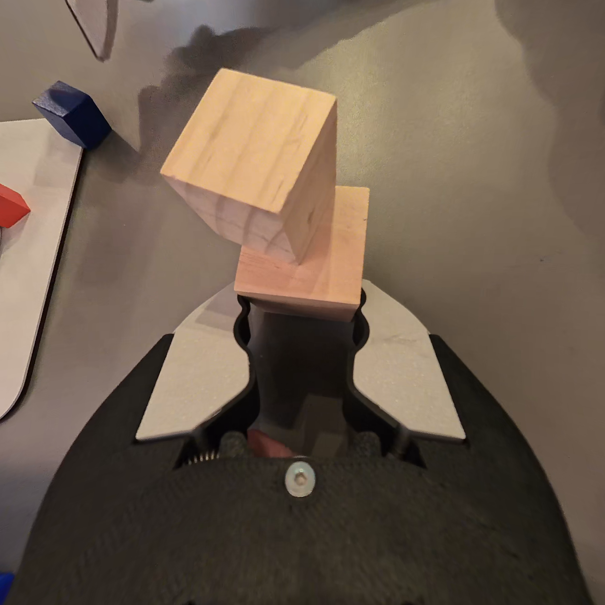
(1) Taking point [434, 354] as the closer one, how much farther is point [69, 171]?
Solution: About 10.5 cm.
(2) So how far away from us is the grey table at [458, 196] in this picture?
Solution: About 15.4 cm.
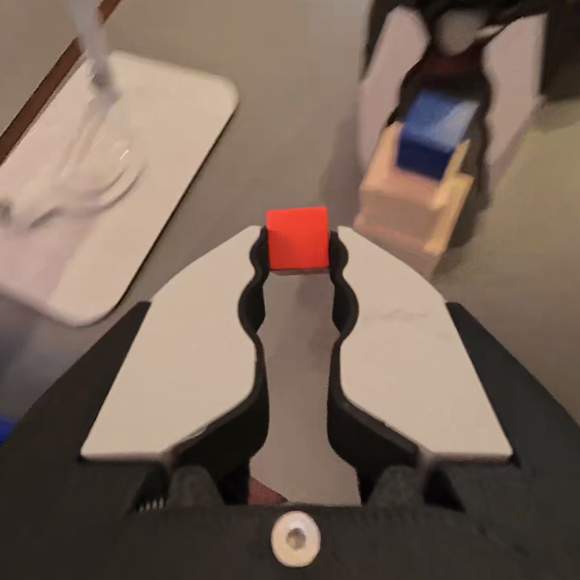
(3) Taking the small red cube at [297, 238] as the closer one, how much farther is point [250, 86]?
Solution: About 20.1 cm.
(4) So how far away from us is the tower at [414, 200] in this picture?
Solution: About 18.2 cm.
